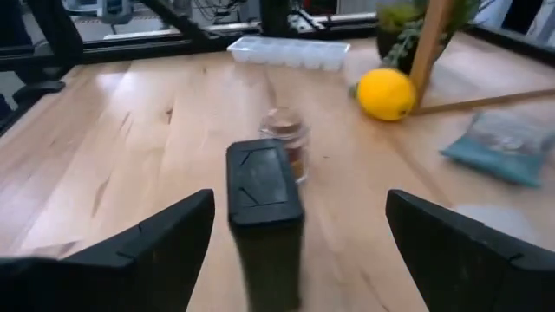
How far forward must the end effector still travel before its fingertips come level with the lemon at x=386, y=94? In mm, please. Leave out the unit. 190
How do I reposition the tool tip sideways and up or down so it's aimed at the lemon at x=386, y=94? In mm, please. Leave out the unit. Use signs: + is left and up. -100, 13
